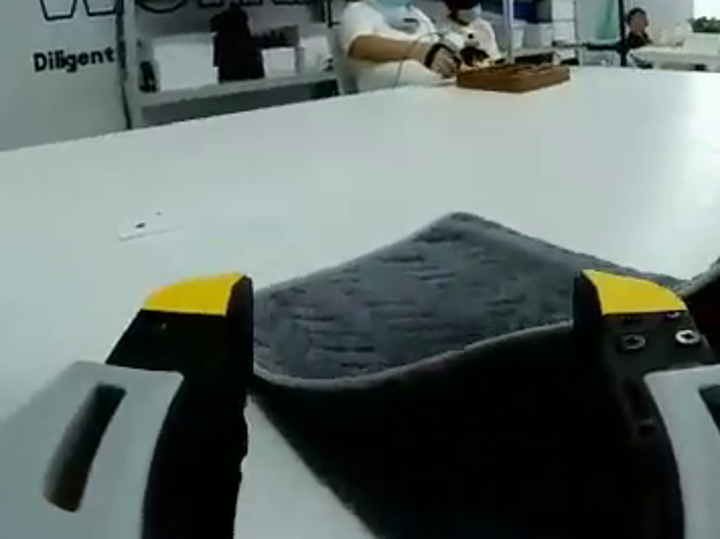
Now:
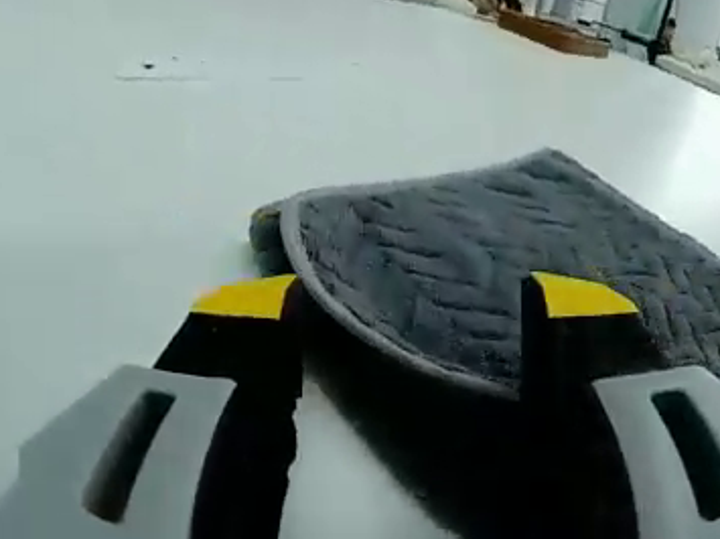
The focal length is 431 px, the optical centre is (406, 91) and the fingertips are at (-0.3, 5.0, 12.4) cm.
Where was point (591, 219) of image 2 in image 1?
[478, 265]
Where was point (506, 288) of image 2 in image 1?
[378, 332]
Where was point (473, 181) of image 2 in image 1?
[374, 258]
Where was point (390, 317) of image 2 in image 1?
[292, 359]
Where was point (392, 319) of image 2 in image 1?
[292, 360]
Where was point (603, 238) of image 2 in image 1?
[483, 278]
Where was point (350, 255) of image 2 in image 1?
[269, 328]
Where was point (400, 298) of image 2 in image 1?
[298, 349]
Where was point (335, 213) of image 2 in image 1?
[261, 304]
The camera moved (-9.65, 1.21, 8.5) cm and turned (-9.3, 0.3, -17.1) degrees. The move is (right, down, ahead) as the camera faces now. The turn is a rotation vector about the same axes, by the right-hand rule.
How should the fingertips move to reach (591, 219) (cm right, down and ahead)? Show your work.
In image 1: (478, 265)
Lens distortion: too large to triangulate
Estimated depth ≈ 23.8 cm
Right of the camera ≈ 11.3 cm
Down from the camera ≈ 7.9 cm
From the fingertips = (right, down, depth) − fingertips = (11.3, 7.9, 23.8) − (-0.3, 5.0, 12.4) = (11.6, 2.9, 11.4) cm
Between the fingers? no
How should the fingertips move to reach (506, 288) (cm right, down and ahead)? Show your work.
In image 1: (378, 332)
Lens distortion: too large to triangulate
Estimated depth ≈ 16.4 cm
Right of the camera ≈ 4.2 cm
Down from the camera ≈ 8.3 cm
From the fingertips = (right, down, depth) − fingertips = (4.2, 8.3, 16.4) − (-0.3, 5.0, 12.4) = (4.5, 3.3, 4.0) cm
Between the fingers? no
